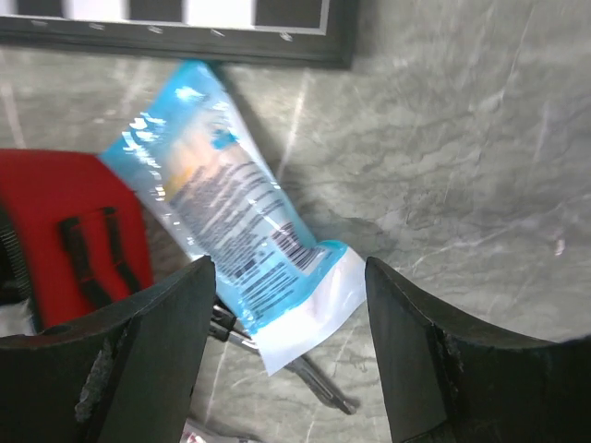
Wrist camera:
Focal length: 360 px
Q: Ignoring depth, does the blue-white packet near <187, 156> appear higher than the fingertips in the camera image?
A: yes
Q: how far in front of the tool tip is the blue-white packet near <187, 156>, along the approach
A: ~8.6 cm
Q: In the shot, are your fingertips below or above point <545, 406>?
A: above
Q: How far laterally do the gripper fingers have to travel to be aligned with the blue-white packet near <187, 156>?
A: left 6.4 cm
